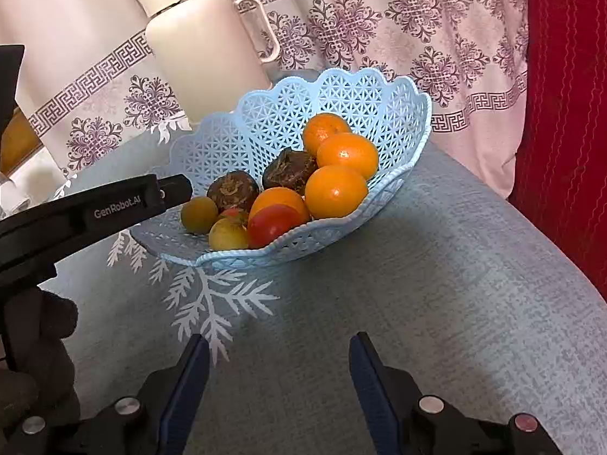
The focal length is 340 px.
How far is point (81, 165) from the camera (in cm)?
59.1
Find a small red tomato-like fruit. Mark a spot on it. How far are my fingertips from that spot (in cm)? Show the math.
Where the fingertips would meet: at (281, 346), depth ≈ 12.9 cm
Small red tomato-like fruit: at (274, 221), depth ≈ 17.2 cm
Forward = object depth - fingertip depth = 17.2 - 12.9 = 4.3 cm
Right of the fingertips ≈ -0.3 cm
Down from the fingertips ≈ -5.4 cm
Distance = √(forward² + right² + down²) = √(4.3² + (-0.3)² + (-5.4)²) = 6.9 cm
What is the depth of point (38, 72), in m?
0.454
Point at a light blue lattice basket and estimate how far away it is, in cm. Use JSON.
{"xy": [389, 113], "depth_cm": 22.1}
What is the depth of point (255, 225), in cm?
17.5
